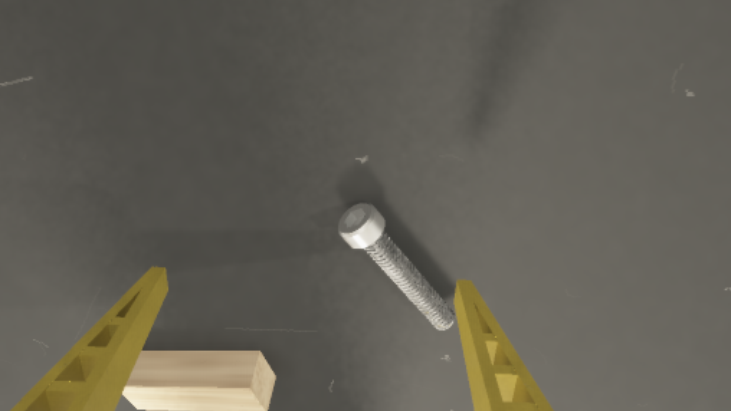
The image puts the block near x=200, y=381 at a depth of 234 millimeters.
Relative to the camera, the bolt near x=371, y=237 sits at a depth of 165 millimeters.
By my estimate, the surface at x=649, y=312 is 191 millimeters from the camera.
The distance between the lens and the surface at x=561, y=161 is 153 millimeters.
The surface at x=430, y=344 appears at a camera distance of 220 millimeters.
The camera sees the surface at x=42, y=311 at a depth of 239 millimeters.
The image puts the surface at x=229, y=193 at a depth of 175 millimeters.
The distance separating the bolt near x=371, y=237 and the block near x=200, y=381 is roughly 113 millimeters.
